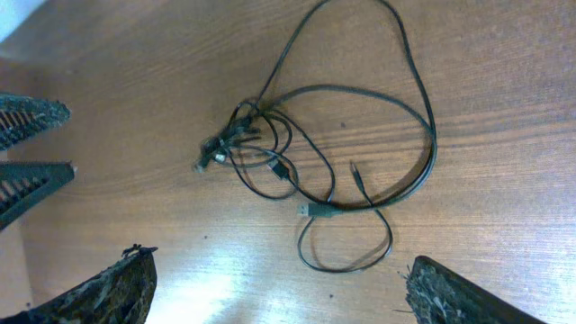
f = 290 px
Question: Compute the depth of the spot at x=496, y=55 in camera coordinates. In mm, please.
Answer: 242 mm

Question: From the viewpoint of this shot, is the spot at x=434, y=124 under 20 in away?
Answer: Yes

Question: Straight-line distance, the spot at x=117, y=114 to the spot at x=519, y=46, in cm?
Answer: 56.4 cm

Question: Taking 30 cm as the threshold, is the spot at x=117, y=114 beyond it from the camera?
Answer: Yes

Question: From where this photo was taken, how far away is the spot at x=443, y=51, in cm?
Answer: 26.1 cm

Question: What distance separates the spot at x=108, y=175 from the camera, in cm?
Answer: 54.6 cm

